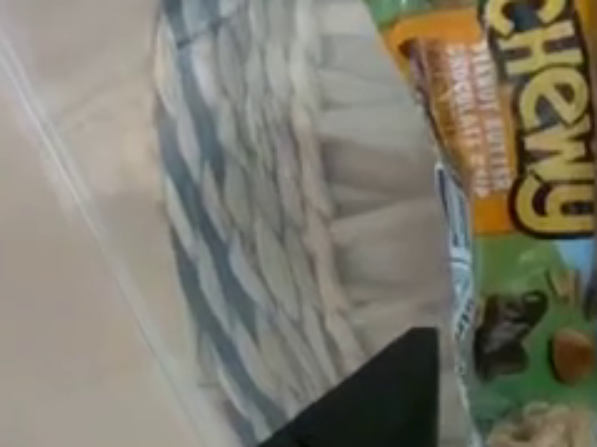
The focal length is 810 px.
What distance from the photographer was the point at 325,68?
139 millimetres

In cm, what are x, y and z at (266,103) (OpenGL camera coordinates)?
(-0.5, 2.1, -14.3)

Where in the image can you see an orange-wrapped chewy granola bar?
[515,158]

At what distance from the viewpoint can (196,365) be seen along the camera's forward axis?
0.530 ft

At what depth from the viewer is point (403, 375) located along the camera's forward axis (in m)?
0.087

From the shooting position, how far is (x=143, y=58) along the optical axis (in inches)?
5.96

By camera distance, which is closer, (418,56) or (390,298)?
(418,56)

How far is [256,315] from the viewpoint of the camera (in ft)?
0.501

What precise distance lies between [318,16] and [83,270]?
0.069 metres

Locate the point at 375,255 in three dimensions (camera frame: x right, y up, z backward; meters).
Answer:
(0.014, -0.006, -0.140)

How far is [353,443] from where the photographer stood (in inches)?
2.83

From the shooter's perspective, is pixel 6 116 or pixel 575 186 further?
pixel 6 116

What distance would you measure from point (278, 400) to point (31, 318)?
5.3cm

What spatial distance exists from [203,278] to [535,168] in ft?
0.242

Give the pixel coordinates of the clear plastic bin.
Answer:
[86,260]

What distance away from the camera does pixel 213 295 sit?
0.155 meters

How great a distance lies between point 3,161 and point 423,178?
0.082 m

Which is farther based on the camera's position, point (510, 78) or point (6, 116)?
point (6, 116)

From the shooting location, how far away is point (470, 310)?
4.24 inches
